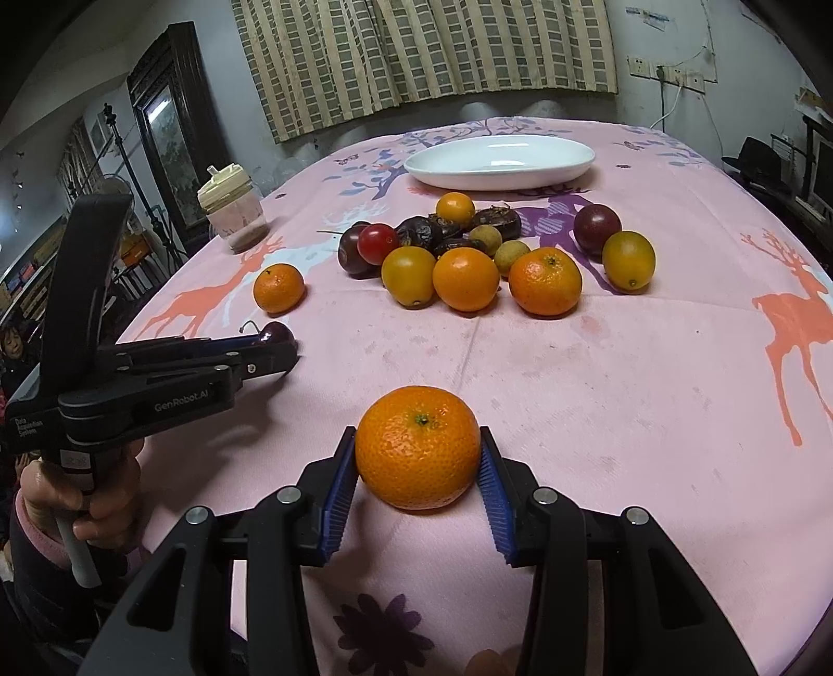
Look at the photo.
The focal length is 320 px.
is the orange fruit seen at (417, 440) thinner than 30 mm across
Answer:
No.
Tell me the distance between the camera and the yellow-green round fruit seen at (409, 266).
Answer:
193 mm.
